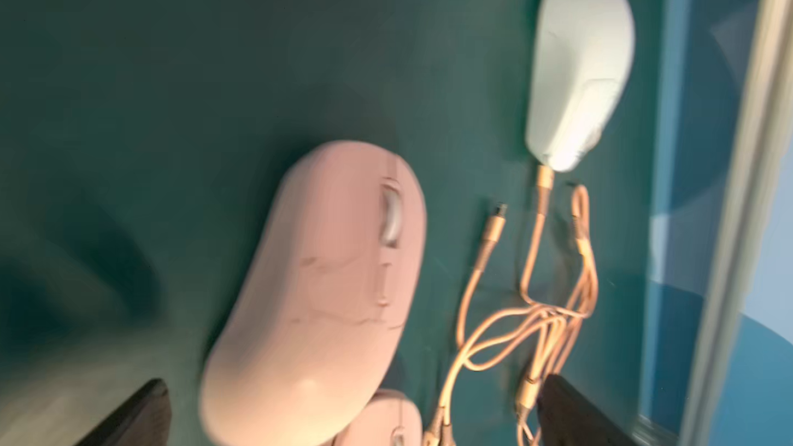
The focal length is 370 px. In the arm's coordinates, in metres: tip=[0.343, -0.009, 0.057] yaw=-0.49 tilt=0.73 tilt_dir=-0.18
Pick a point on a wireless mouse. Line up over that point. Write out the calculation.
Wireless mouse: at (304, 348)
Going straight down, the gripper lands at: (329, 359)
Gap right in the image ≈ -0.005 m
Gap up in the image ≈ 0.004 m
Image right, in the arm's axes = (cos(yaw), sin(yaw)) = (cos(-0.49), sin(-0.49)) = (0.882, -0.471)
Image up, in the arm's axes = (-sin(yaw), cos(yaw)) = (0.471, 0.882)
Move = gap right × image right + gap up × image up = -0.005 × (0.882, -0.471) + 0.004 × (0.471, 0.882) = (-0.003, 0.006) m
Goal = tip + move = (0.343, -0.009) + (-0.003, 0.006) = (0.340, -0.003) m
Length of the move = √((-0.003)² + 0.006²) = 0.007 m
Lined up already (within 0.02 m)? 0.007 < 0.02, so yes
